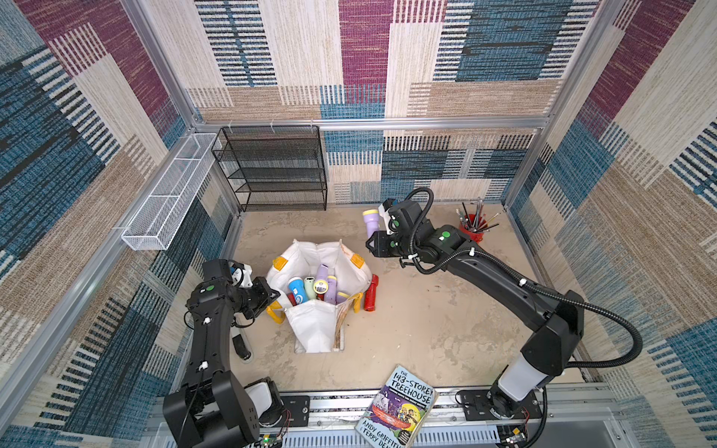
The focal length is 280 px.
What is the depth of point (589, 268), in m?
0.833
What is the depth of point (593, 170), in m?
0.801
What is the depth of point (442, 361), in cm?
83.2
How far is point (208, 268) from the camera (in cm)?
65.0
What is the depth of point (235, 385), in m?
0.419
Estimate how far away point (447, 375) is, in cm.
80.7
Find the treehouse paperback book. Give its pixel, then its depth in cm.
(397, 413), 72.4 cm
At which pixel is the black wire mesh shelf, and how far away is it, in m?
(266, 172), 1.132 m
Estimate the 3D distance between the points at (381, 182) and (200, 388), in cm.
95.4
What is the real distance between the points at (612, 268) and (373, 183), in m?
0.820
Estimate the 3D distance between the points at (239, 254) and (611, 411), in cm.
124.2
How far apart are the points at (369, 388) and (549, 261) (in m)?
0.760
